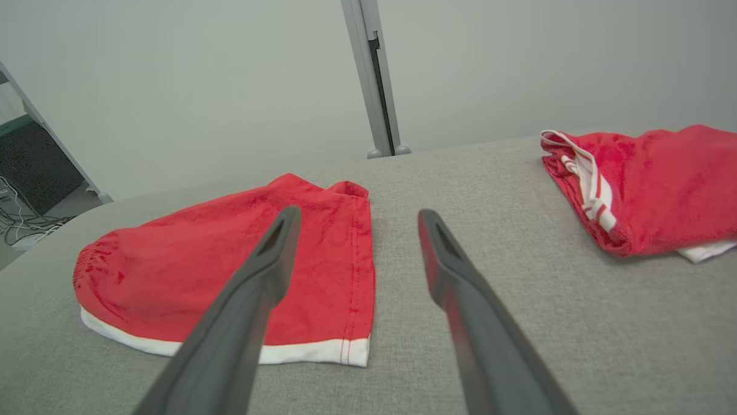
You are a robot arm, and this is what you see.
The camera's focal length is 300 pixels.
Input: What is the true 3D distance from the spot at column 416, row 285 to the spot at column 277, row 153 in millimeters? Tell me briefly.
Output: Estimated: 657 millimetres.
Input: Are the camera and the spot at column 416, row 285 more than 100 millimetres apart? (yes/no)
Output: yes
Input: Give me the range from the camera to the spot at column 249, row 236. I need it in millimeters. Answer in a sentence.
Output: It's roughly 272 millimetres from the lens.
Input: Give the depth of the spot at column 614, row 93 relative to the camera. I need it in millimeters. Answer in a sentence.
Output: It's about 605 millimetres away.
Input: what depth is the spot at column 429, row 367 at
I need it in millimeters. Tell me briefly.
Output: Depth: 189 millimetres.
